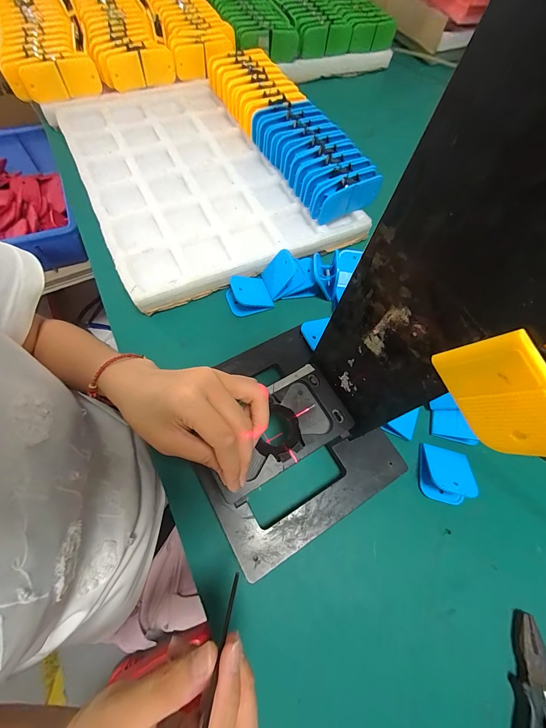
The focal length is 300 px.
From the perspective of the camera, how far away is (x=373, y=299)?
0.183m

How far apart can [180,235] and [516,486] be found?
0.508 meters

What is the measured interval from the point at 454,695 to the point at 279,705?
149 millimetres

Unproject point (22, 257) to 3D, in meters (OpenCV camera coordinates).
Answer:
(-0.240, -0.102, 0.285)

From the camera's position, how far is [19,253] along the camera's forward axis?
28.1 centimetres

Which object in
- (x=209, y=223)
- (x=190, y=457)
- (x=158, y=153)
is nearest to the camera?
(x=190, y=457)

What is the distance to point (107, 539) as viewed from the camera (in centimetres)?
33.1

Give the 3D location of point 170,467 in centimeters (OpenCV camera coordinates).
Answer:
(-10.7, 10.8, 31.1)

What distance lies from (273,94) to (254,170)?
12.6 centimetres

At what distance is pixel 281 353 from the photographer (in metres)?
0.350

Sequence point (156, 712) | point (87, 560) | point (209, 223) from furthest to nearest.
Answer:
point (209, 223)
point (87, 560)
point (156, 712)

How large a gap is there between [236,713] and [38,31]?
2.900ft

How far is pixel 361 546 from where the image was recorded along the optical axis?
28.5 centimetres

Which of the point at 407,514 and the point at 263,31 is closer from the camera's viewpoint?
the point at 407,514

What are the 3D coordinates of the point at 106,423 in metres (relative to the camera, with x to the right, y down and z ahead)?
(-0.214, 0.076, 0.382)

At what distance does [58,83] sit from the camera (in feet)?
1.560

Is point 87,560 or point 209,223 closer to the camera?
point 87,560

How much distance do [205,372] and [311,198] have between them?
1.104 ft

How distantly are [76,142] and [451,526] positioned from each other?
2.400 feet

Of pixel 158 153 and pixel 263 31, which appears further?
pixel 263 31

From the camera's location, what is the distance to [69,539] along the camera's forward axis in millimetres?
259

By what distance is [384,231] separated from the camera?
152 millimetres

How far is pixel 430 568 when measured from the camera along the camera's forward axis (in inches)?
11.33
